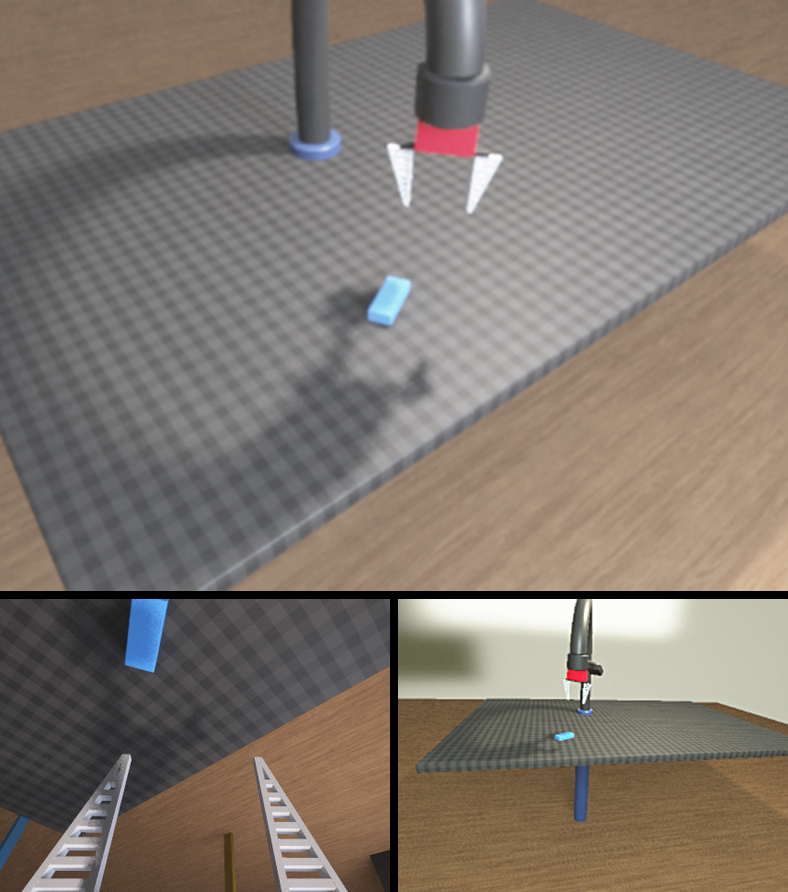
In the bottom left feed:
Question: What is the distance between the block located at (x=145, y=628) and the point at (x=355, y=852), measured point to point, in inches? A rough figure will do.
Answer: Approx. 103 in

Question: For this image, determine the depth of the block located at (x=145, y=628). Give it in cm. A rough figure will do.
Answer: Approx. 24 cm

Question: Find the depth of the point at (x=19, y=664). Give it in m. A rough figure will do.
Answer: Approx. 0.29 m

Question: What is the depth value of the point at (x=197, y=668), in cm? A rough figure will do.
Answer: Approx. 28 cm

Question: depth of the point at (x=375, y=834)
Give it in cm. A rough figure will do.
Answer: Approx. 201 cm

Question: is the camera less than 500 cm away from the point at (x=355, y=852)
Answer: Yep

